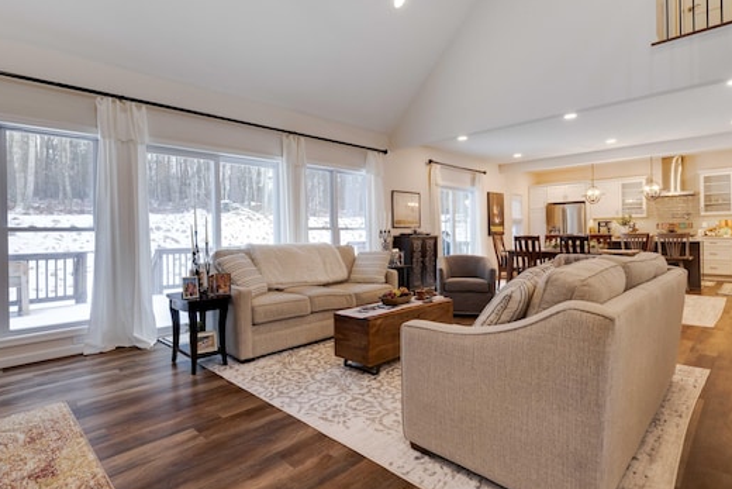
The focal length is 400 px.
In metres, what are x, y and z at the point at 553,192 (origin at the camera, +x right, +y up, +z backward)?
(4.70, 1.32, -10.36)

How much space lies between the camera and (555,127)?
237 inches

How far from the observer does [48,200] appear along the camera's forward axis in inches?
140

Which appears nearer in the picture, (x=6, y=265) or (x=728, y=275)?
(x=6, y=265)

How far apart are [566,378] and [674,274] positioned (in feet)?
5.37

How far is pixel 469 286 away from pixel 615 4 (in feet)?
11.6

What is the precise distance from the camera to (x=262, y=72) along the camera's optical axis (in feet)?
15.3

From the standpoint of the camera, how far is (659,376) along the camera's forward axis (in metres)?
2.28

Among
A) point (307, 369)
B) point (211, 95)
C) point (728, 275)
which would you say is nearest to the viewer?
point (307, 369)

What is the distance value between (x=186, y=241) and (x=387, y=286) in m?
2.38

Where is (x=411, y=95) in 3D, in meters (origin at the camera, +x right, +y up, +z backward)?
(0.71, 2.38, -6.36)

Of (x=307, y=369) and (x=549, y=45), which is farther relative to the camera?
(x=549, y=45)

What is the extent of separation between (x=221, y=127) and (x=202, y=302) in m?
2.43

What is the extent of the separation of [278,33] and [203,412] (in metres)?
3.89

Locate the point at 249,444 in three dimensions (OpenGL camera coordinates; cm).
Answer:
(-62, -106, -209)

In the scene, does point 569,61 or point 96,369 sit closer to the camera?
point 96,369

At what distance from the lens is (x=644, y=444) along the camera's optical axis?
213 cm

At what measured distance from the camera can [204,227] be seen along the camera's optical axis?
4.42 m

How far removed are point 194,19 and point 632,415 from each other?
4533 mm

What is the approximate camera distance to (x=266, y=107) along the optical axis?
5.13 m

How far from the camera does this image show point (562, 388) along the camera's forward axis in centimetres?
144

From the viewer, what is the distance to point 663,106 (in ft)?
16.8

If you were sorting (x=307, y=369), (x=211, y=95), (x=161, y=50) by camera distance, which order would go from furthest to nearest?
(x=211, y=95) > (x=161, y=50) > (x=307, y=369)
